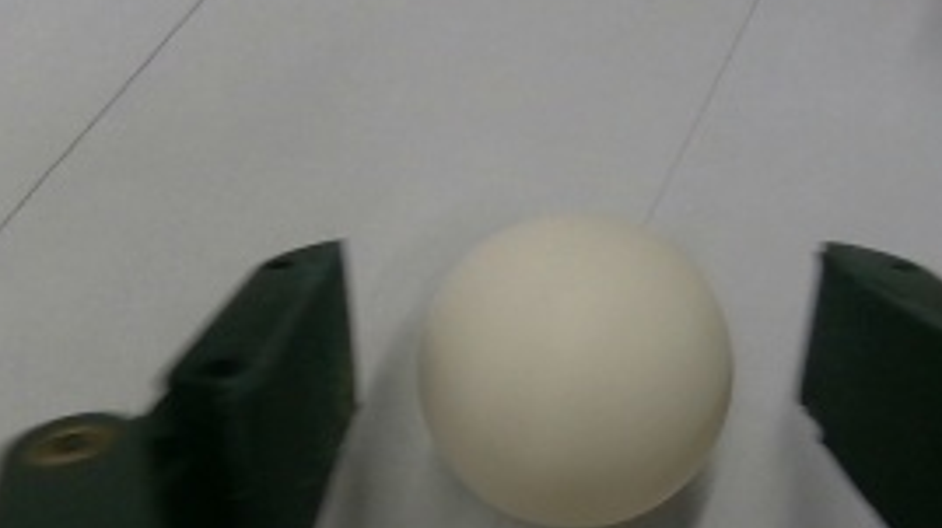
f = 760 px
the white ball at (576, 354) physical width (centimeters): 3.7
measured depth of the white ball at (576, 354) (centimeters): 8.3
